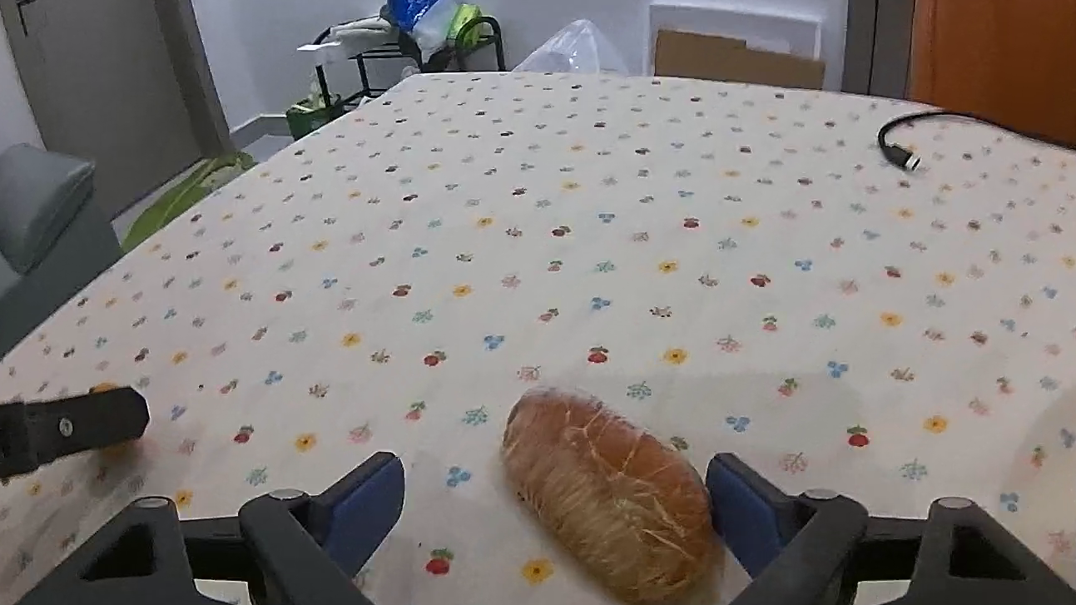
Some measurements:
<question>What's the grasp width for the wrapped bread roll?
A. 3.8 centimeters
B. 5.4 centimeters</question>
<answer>A</answer>
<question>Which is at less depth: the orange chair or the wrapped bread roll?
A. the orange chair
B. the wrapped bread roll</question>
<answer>B</answer>
